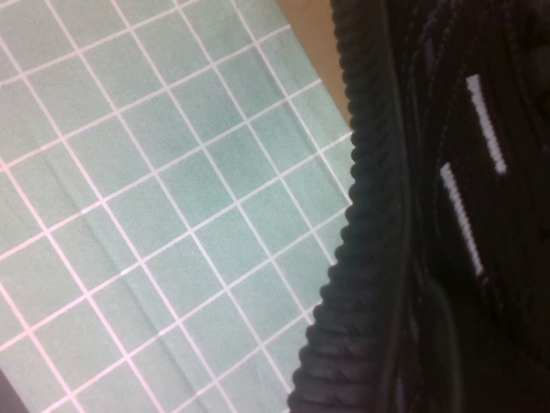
estimated depth of the surface at (x=137, y=182): 36 cm.
estimated depth of the surface at (x=14, y=399): 32 cm.
estimated depth of the surface at (x=104, y=203): 35 cm.
estimated depth of the surface at (x=38, y=112): 34 cm.
